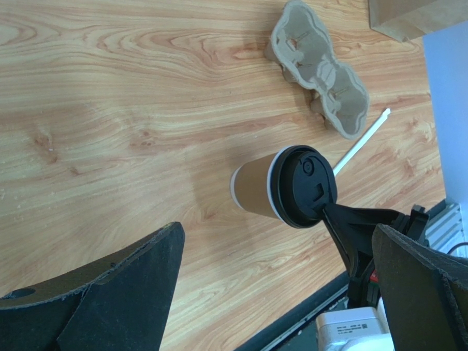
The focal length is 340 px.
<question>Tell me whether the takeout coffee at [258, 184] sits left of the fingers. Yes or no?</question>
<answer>yes</answer>
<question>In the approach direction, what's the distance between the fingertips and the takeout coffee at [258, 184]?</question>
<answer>around 0.156 metres</answer>
